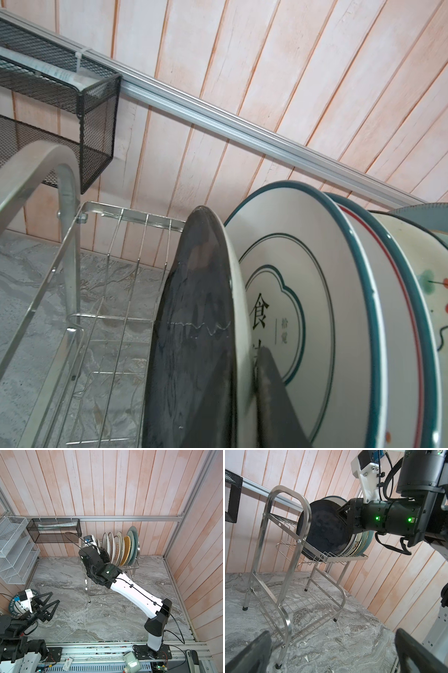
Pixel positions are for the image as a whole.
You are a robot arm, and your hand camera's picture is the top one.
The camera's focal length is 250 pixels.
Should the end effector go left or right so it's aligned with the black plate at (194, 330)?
left

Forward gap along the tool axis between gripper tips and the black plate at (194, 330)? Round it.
about 4 cm

